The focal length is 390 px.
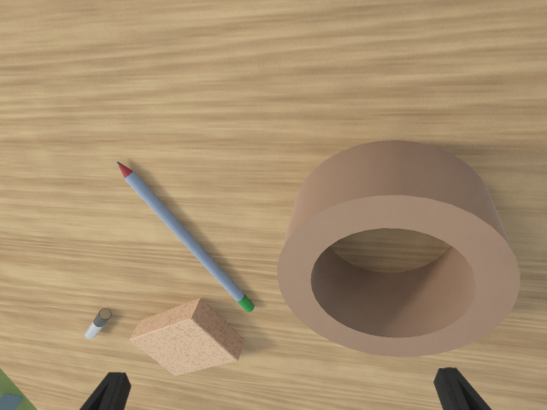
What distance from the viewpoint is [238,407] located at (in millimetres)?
399

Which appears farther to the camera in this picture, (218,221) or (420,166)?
(218,221)

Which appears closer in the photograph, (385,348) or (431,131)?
(431,131)

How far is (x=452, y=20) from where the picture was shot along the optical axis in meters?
0.16

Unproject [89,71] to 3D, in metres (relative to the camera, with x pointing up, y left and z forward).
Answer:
(0.071, 0.097, 0.205)

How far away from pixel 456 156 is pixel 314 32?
0.301 feet

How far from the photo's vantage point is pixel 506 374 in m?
0.28

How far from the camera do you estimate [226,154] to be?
21.8cm

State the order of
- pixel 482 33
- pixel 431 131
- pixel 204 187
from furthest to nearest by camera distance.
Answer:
1. pixel 204 187
2. pixel 431 131
3. pixel 482 33

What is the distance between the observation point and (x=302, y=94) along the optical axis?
0.618ft

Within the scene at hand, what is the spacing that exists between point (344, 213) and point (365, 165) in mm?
29

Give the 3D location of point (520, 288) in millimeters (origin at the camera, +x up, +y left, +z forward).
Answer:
(-50, -147, 231)

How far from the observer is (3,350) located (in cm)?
43.4

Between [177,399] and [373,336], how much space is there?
0.29 m

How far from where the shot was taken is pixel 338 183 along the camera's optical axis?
17.7 centimetres

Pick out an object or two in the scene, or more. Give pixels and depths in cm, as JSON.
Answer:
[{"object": "battery", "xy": [97, 323], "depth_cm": 33.6}, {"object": "box", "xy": [188, 338], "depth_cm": 30.2}, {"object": "pen", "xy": [185, 236], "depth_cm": 25.5}]

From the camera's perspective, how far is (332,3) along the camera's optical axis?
0.16 m

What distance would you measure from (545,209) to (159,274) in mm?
251
